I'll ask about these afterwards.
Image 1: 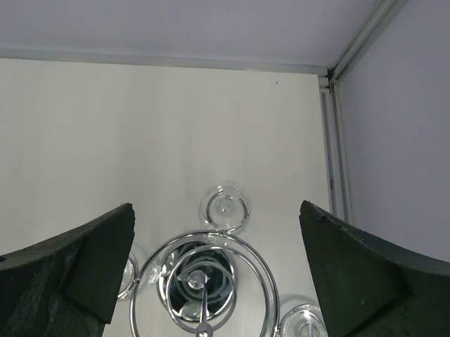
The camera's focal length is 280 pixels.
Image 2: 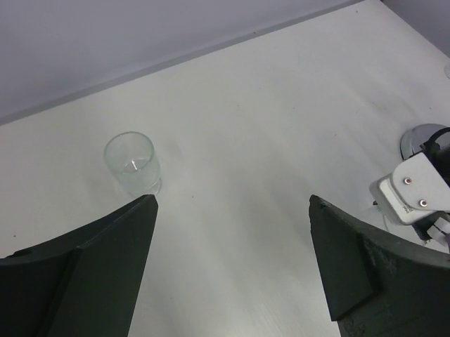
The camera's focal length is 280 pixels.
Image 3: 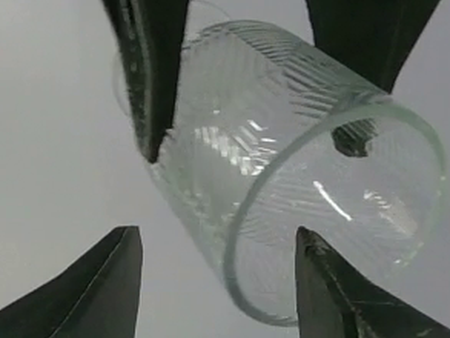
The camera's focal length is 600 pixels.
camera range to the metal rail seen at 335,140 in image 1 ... 61.8 cm
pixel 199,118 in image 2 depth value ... 54.6 cm
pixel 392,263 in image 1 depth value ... 7.1 cm
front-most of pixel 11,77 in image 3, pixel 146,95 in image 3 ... pixel 146,95 in image 3
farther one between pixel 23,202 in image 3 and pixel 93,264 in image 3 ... pixel 23,202 in image 3
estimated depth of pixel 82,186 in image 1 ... 53.2 cm
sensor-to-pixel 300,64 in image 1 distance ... 65.4 cm
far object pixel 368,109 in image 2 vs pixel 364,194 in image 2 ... pixel 368,109 in image 2
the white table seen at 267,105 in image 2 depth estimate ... 57.0 cm
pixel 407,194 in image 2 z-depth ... 21.1 cm
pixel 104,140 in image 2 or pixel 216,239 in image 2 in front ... pixel 216,239 in image 2
